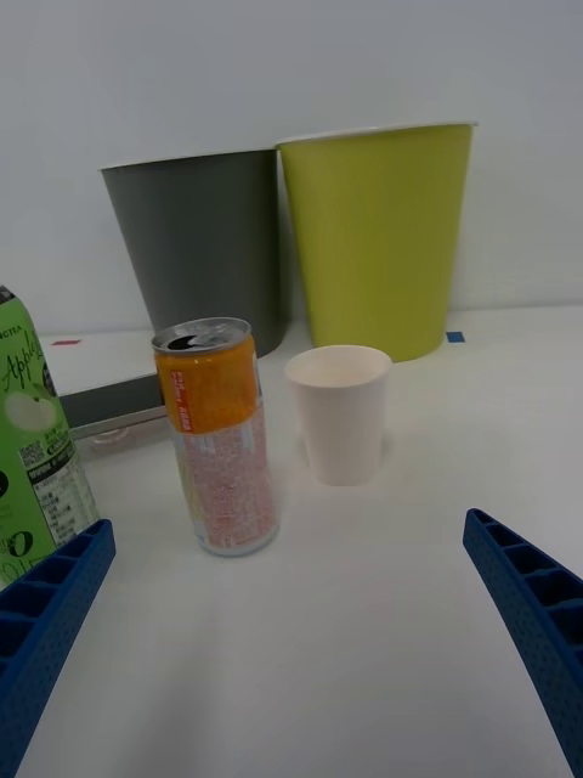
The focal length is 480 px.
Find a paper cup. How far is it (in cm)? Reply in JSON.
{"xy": [339, 411], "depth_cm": 29.9}
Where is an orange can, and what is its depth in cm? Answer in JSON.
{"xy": [220, 435], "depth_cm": 24.6}
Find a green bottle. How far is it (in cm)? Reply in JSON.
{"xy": [38, 438], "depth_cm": 23.5}
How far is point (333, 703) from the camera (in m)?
0.203
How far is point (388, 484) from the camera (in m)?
0.334
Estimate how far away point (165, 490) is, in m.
0.356
